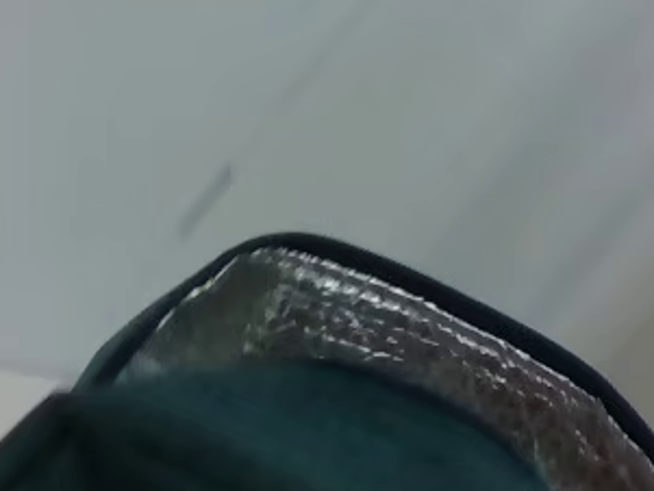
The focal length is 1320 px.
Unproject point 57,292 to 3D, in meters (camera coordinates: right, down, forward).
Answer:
(-0.131, 0.023, 0.637)

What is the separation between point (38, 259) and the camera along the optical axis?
23.84 inches

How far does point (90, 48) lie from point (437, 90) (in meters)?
0.296

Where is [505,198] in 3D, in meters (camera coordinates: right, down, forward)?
(0.130, -0.034, 0.977)

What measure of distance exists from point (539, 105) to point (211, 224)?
11.85 inches

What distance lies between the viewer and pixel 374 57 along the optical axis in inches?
27.46

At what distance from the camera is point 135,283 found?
0.684 metres

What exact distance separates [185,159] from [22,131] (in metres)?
0.117

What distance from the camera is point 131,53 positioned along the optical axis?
549mm

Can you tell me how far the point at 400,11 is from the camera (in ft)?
2.242

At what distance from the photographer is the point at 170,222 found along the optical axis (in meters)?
0.666

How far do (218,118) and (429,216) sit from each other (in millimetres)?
298

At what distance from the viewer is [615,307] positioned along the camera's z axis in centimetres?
144.0

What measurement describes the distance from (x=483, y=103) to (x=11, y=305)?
34.9 cm

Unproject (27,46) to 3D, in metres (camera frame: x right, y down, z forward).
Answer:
(-0.114, -0.076, 0.499)

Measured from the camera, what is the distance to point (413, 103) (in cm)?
76.9

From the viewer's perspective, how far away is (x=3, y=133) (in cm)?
52.7
